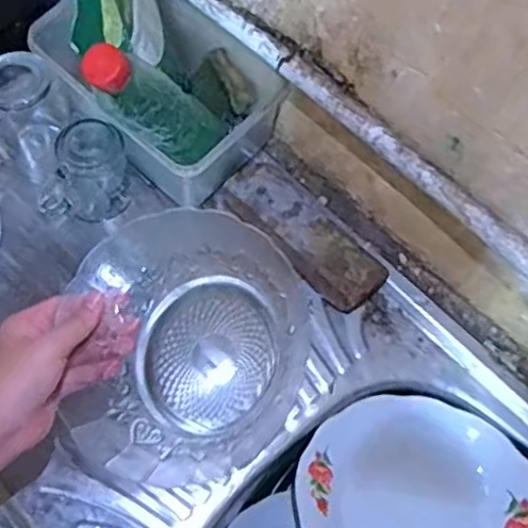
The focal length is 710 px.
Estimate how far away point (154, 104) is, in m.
0.57
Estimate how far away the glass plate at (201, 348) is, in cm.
55.0
